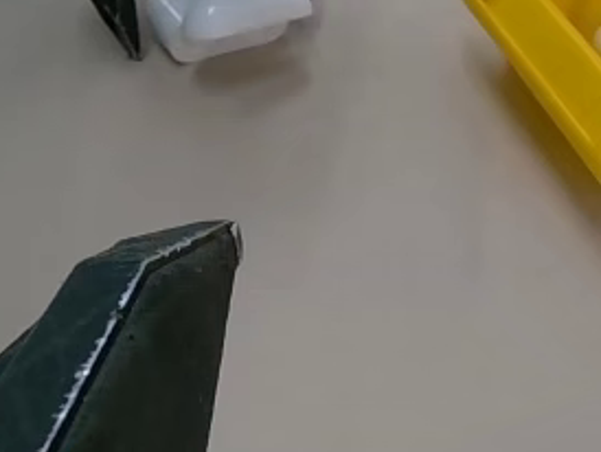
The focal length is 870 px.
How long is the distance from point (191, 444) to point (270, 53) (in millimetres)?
267

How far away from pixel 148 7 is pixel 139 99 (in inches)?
1.47

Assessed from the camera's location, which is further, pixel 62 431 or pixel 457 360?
pixel 457 360

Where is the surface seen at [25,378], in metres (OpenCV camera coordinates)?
(-0.019, 0.011, 0.067)

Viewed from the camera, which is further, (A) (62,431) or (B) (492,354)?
(B) (492,354)

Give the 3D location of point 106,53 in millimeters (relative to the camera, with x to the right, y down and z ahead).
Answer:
(-68, -62, 328)

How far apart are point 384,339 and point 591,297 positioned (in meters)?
0.072

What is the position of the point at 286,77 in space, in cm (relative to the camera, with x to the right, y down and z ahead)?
(-0.4, -5.6, 33.0)

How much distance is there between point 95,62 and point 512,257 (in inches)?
6.44

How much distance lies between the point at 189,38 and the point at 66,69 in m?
0.045

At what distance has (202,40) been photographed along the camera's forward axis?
0.313m

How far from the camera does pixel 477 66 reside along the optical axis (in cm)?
34.9

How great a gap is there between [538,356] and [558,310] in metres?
0.021

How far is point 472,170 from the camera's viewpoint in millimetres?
305

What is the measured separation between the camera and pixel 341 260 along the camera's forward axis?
270 mm

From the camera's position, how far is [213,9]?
314 mm

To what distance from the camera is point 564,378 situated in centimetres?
24.6

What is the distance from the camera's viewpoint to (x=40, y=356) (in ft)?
0.224

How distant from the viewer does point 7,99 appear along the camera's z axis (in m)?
0.306

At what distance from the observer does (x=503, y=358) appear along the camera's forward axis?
25.0 cm
